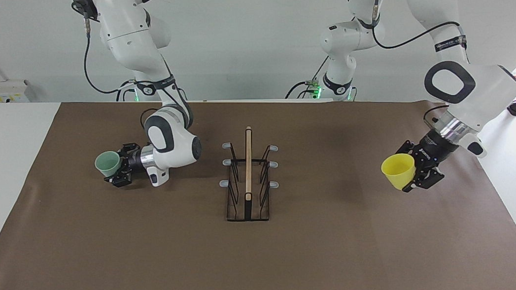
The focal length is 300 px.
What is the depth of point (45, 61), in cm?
175.0
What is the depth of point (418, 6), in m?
0.752
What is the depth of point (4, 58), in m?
1.723
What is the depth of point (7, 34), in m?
1.607
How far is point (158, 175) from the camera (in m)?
0.932
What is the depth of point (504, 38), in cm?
176.7
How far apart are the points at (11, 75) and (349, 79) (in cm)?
193.9
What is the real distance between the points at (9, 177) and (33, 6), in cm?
98.4
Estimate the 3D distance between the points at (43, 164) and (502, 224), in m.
1.529
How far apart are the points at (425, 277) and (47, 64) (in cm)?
209.8
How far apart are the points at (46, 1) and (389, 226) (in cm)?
181.8
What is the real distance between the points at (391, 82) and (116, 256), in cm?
193.6
